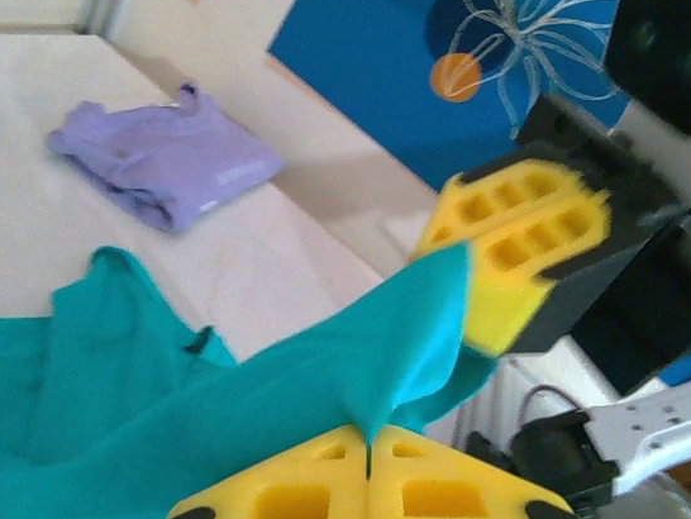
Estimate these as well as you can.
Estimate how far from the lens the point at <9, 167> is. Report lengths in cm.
46.3

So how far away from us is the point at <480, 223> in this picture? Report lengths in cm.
15.1

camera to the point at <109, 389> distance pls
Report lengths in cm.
35.1

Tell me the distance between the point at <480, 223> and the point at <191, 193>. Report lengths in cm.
41.5

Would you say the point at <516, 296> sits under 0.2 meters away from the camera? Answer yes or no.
Yes

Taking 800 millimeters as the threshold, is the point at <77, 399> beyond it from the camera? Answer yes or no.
No

